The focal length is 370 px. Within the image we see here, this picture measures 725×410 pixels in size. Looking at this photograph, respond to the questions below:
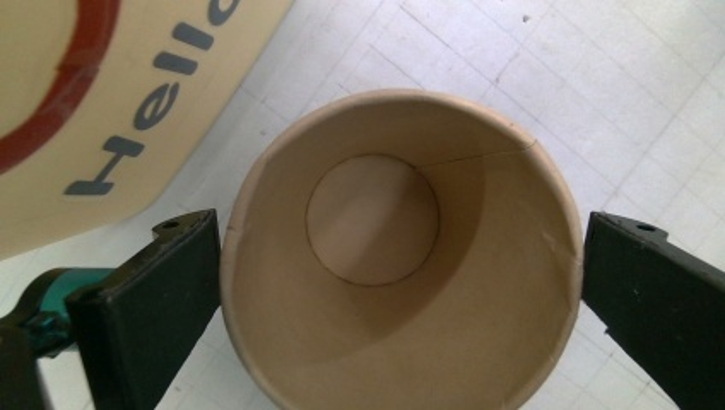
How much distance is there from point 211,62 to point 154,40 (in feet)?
0.102

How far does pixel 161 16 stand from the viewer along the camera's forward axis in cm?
7.5

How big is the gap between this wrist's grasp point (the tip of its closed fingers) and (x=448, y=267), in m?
0.032

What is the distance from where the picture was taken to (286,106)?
0.147 m

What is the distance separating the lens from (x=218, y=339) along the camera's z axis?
154 mm

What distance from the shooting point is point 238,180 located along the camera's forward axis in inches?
5.83

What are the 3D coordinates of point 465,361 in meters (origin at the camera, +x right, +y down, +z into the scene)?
(0.026, 0.040, 0.094)

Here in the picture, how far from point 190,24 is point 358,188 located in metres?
0.083

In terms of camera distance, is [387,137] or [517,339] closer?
[517,339]

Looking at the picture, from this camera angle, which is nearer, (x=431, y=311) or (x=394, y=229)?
(x=431, y=311)

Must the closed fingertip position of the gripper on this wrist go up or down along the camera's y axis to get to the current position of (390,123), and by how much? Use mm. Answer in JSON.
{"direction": "up", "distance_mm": 26}

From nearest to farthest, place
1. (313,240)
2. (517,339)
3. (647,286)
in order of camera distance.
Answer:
1. (647,286)
2. (517,339)
3. (313,240)

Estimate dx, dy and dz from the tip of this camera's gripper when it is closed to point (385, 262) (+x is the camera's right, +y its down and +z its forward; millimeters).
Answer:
(0, 16, 40)

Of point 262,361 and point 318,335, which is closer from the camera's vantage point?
point 262,361

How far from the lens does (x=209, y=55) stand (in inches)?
4.09

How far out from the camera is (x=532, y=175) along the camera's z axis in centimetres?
7.7

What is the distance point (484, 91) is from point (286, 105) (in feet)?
0.264

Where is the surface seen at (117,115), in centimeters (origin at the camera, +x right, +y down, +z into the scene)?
(-5.5, -2.0, 8.2)

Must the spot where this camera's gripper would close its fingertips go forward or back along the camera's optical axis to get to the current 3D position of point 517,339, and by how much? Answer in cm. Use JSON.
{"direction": "back", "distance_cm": 2.7}

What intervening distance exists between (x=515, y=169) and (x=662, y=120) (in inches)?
4.95

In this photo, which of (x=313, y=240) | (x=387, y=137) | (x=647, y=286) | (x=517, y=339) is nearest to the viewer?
(x=647, y=286)

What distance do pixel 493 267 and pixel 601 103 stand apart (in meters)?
0.101

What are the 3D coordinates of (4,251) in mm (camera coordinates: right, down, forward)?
(-80, 10, 82)

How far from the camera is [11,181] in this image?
67mm

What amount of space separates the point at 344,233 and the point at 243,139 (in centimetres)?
5.5

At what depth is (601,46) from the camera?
15.3 centimetres

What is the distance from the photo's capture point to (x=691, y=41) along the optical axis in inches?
6.11
